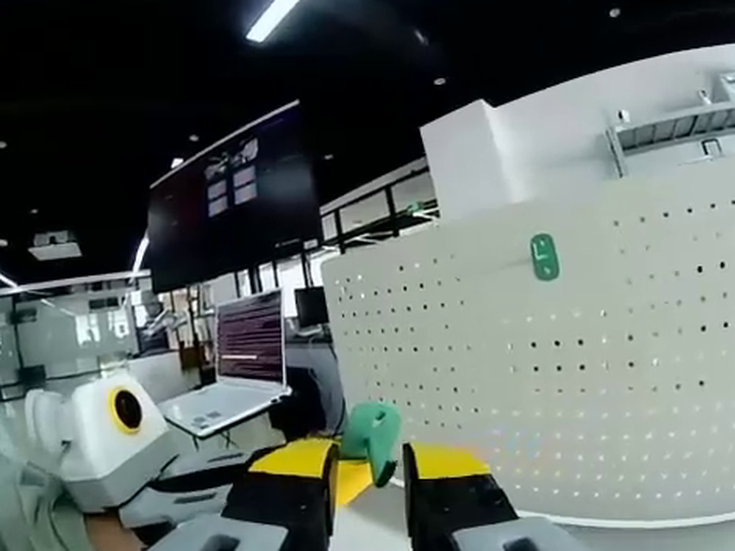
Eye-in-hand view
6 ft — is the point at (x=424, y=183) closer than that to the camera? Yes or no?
No
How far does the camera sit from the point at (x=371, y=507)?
Approximately 1.3 ft
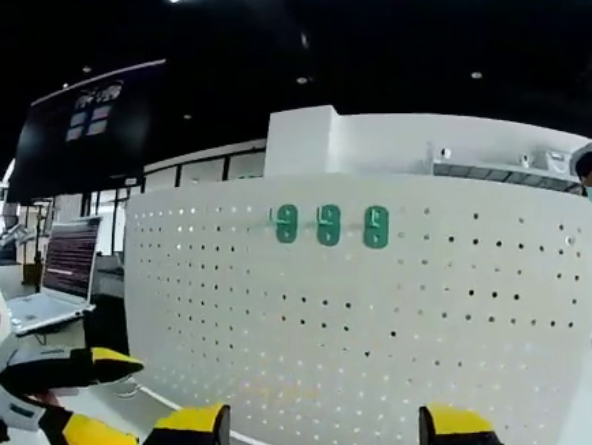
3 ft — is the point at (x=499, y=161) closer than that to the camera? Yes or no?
No
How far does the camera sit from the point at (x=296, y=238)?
Approximately 1.1 ft
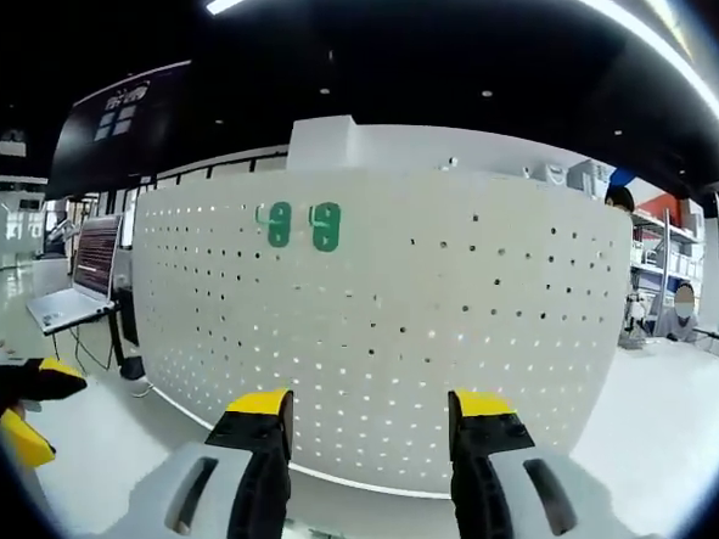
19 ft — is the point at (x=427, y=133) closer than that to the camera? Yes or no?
Yes
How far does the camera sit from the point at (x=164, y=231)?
Approximately 1.0 ft
